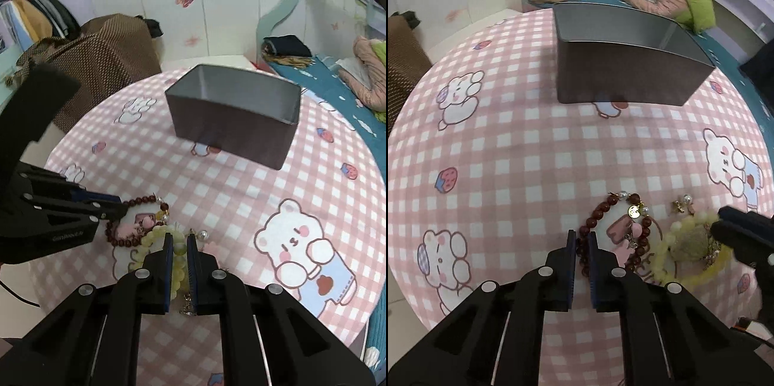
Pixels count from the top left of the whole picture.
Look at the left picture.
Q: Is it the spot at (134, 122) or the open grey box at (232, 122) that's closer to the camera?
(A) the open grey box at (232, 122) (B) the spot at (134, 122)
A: A
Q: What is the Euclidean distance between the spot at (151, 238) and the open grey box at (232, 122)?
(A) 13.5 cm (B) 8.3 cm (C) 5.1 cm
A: A
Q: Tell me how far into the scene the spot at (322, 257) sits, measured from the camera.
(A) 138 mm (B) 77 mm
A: A
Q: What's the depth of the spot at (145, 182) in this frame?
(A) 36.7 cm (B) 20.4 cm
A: B
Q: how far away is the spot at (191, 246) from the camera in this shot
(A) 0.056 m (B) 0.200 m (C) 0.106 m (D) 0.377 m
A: C
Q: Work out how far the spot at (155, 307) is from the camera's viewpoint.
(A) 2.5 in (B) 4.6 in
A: A
